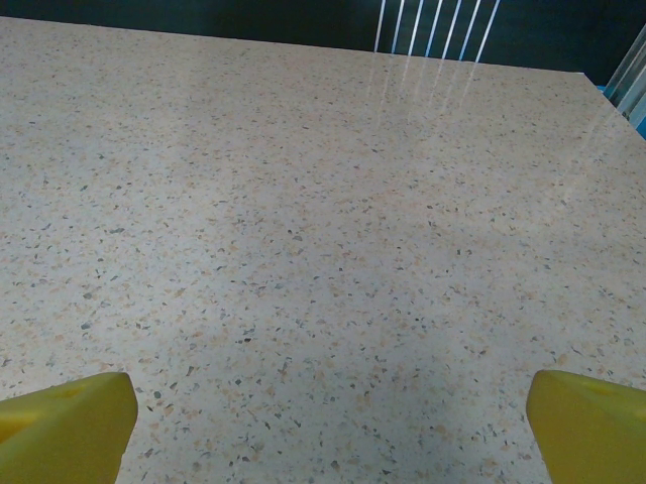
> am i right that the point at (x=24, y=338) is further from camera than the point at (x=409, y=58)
No
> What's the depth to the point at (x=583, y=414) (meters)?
0.075m
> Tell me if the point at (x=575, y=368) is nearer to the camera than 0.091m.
No
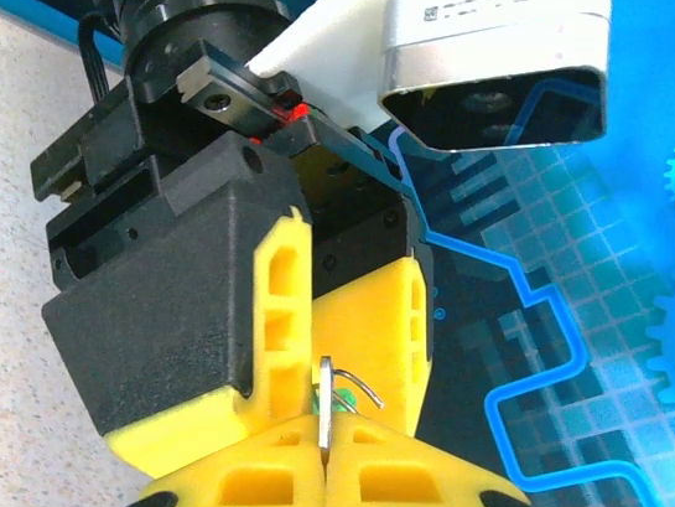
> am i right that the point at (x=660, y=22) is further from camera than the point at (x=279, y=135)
Yes
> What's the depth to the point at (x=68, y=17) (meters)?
0.636m
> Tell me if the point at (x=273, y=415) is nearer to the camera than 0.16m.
Yes
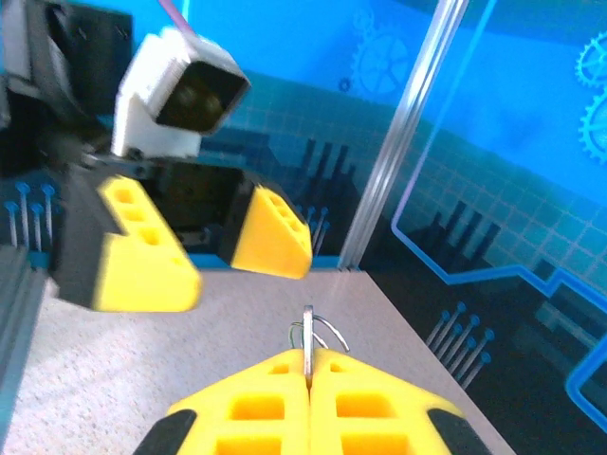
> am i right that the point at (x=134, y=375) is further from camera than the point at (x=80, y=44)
Yes
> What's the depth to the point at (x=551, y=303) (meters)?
0.578m
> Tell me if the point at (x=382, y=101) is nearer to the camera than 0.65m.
No
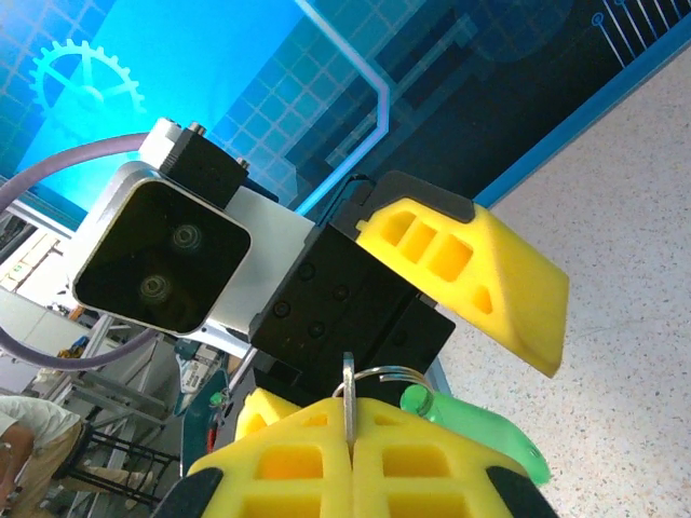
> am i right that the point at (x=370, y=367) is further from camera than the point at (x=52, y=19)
No
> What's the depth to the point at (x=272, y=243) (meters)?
0.161m
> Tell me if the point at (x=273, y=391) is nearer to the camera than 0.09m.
No
